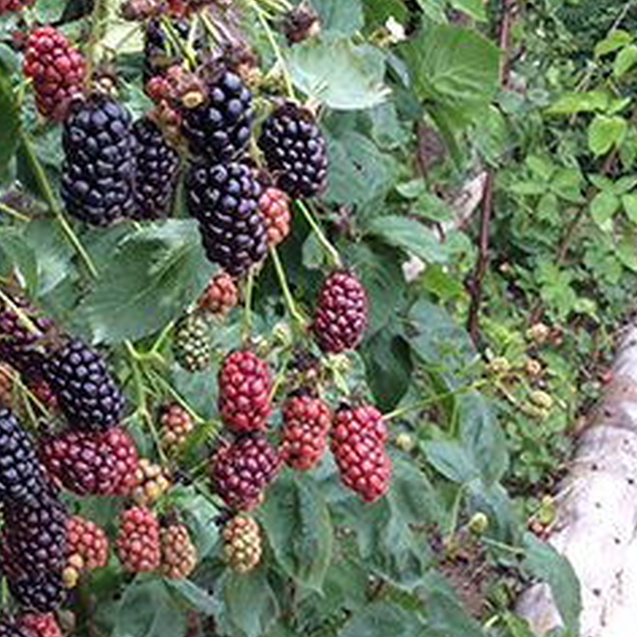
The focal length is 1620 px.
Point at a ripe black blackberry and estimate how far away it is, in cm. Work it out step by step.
Position in the image: (98, 160)
Edges: (98, 93), (98, 225)
Size in the image = 225 - 93 = 132 px
True size ≈ 3.4 cm
Distance = focal length · true size / size in the image = 1620 · 3.4 / 132 = 41.7 cm
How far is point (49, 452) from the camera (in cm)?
49.0
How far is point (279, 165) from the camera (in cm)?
45.2
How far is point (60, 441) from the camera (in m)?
0.489
